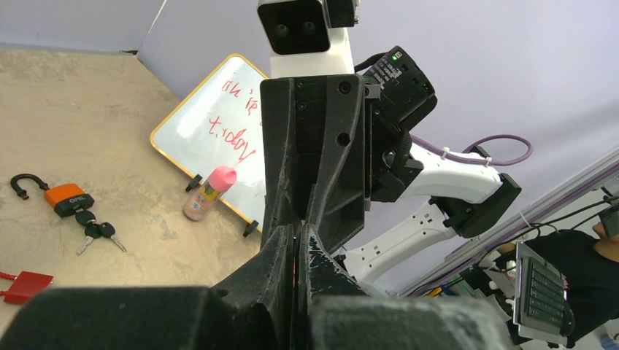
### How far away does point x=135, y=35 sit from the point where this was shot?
about 32.9 in

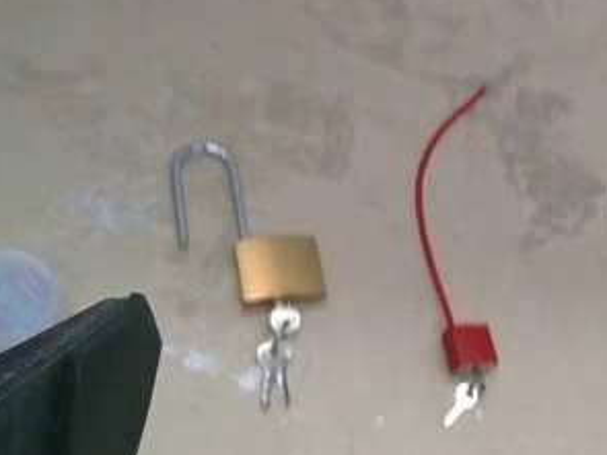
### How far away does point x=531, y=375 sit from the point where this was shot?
about 24.7 in

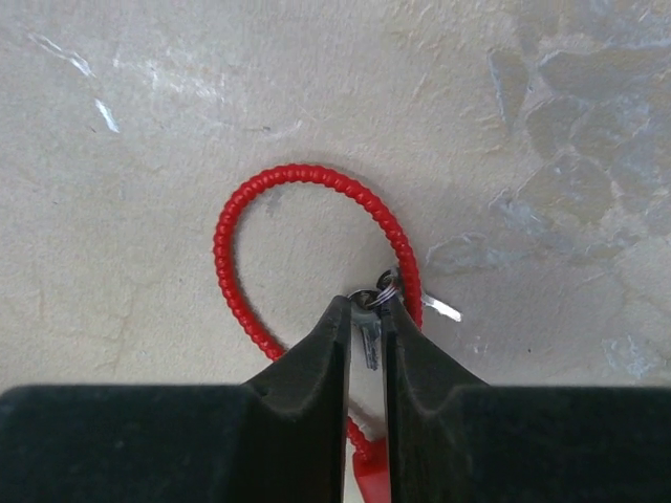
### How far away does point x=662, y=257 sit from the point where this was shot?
about 5.7 in

